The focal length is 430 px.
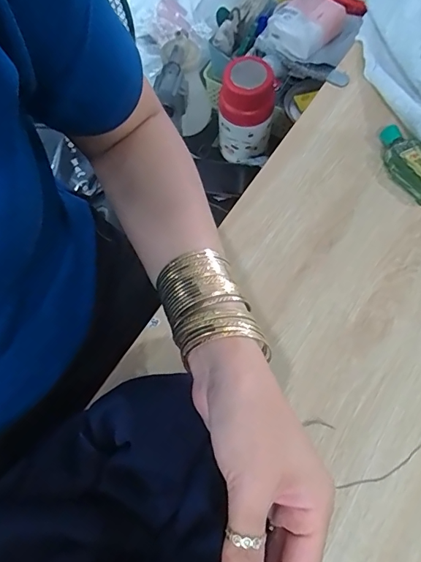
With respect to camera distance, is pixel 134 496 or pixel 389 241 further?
pixel 389 241

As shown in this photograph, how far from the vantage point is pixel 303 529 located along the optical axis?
21.1 cm

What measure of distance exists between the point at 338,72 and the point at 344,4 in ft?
1.63

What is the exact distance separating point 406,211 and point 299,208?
10.4 centimetres

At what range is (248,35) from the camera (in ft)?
2.71

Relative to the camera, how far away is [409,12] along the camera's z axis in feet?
1.55

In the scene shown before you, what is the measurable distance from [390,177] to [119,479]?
0.36 metres

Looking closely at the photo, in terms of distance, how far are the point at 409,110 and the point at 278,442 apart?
378 millimetres

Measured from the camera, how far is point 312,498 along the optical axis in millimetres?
211

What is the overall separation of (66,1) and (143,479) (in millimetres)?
278

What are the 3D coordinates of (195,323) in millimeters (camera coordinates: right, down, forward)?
(-9, 24, 252)

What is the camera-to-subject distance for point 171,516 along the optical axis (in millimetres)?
272

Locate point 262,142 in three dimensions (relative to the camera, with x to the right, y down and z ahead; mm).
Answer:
(98, -264, 816)

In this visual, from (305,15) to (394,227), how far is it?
0.57 m

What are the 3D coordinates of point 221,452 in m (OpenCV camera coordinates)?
(0.005, 0.084, 0.212)

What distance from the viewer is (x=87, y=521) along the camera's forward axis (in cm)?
28.2

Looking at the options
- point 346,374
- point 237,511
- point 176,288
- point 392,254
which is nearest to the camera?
point 237,511

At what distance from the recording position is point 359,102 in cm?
47.5

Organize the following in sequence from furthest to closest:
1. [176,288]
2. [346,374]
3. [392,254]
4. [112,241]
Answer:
[112,241]
[392,254]
[346,374]
[176,288]

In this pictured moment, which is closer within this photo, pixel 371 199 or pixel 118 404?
pixel 118 404

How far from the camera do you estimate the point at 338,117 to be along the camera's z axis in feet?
1.54

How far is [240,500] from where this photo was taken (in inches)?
7.98
